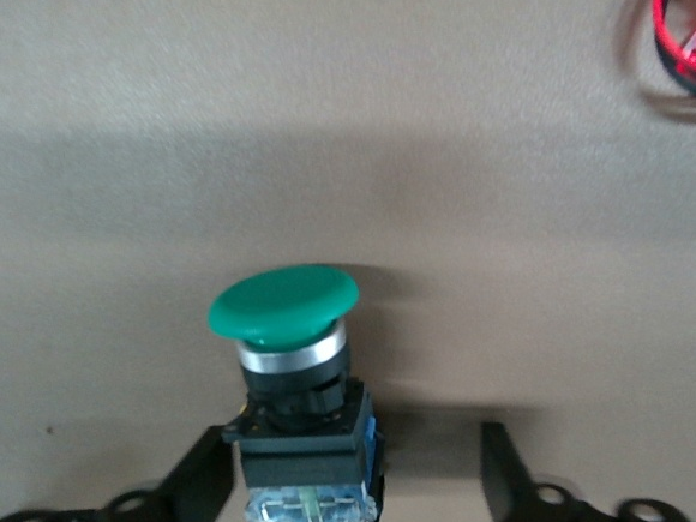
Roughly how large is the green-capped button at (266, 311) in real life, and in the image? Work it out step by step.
Real span ≈ 3.7 cm
Edges: (209, 320), (357, 299)
Span in pixels = √((357 - 209)² + (320 - 299)²) = 149 px
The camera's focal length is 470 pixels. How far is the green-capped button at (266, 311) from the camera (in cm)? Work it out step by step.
Distance = focal length · real span / span in pixels = 470 · 3.7 / 149 = 11.7 cm
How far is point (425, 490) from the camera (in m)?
0.154
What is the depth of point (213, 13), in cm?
12.0
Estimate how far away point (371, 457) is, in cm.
13.5
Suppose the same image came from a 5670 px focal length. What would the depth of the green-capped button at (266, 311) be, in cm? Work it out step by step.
Distance = focal length · real span / span in pixels = 5670 · 3.7 / 149 = 140.8 cm
